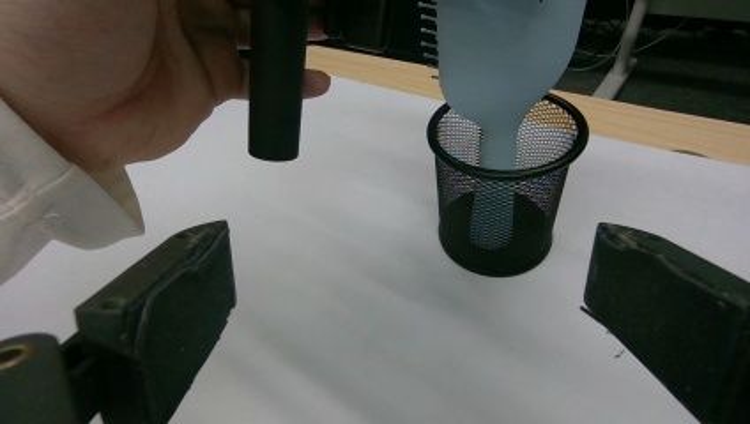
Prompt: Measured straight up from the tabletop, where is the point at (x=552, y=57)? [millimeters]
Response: 150 mm

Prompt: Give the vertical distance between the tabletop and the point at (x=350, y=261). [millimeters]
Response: 0 mm

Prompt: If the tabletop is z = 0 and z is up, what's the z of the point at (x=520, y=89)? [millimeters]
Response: 138 mm

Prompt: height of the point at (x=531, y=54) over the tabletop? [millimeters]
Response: 154 mm

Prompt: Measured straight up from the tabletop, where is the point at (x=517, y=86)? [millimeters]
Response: 139 mm

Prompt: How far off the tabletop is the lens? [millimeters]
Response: 240 mm

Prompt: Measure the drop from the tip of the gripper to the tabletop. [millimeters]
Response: 153 mm

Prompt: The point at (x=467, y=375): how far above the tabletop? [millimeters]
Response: 0 mm

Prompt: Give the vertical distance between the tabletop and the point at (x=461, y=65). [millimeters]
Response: 152 mm

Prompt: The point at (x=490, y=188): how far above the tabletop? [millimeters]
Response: 85 mm

